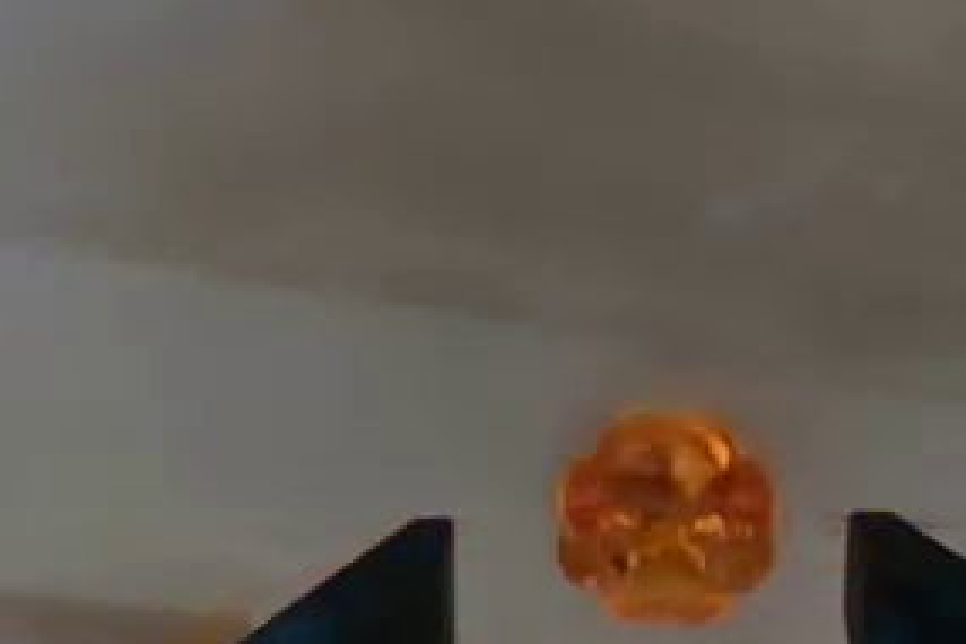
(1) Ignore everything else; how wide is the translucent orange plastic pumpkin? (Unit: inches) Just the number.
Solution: 0.9
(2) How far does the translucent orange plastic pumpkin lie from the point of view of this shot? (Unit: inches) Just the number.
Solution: 4.5
